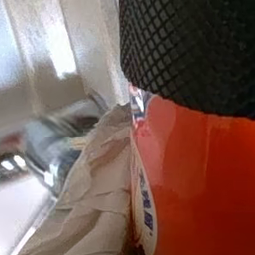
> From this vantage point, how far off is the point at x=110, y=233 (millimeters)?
98mm
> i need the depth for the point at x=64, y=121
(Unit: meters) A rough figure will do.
0.46m
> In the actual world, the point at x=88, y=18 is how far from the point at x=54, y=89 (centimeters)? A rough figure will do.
8cm
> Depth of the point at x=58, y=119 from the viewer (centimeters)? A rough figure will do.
46cm
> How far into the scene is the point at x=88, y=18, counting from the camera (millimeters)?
442mm
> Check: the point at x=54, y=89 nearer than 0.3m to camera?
no
